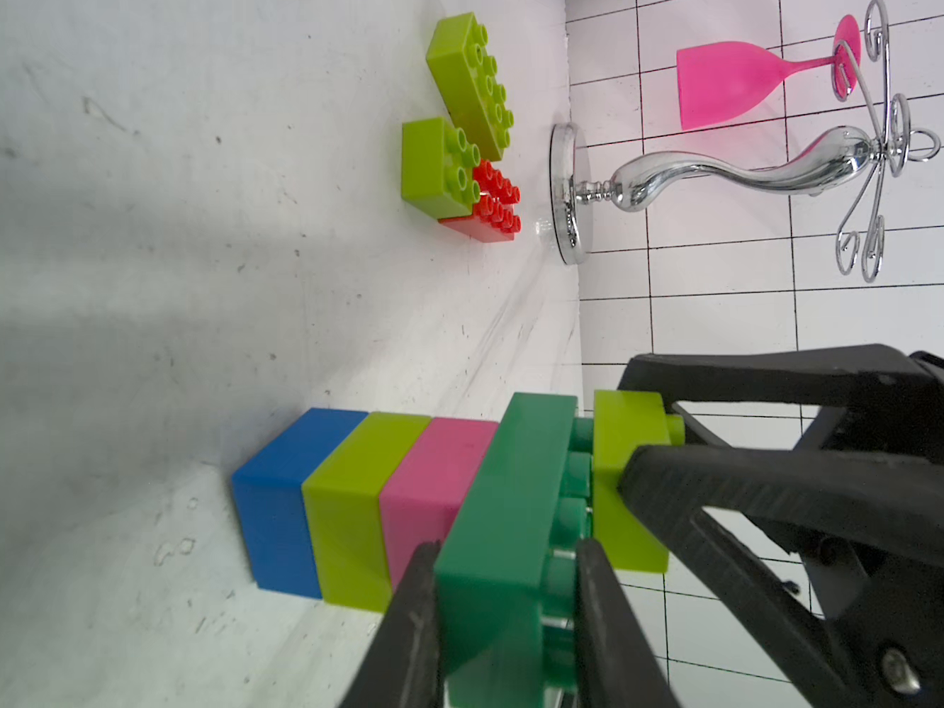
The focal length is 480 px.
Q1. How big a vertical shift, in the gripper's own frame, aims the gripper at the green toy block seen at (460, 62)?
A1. On the wrist cam picture, the green toy block seen at (460, 62) is away from where the fingers aim, vertically, by 76 mm up.

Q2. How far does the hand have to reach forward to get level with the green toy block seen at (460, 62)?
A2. Moving straight along its axis, the tool tip reaches the level of the green toy block seen at (460, 62) after 184 mm.

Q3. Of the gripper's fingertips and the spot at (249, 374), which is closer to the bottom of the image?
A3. The gripper's fingertips are closer to the bottom edge than the spot at (249, 374).

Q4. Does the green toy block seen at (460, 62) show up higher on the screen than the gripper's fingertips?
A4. Yes.

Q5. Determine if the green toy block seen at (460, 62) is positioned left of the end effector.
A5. Yes

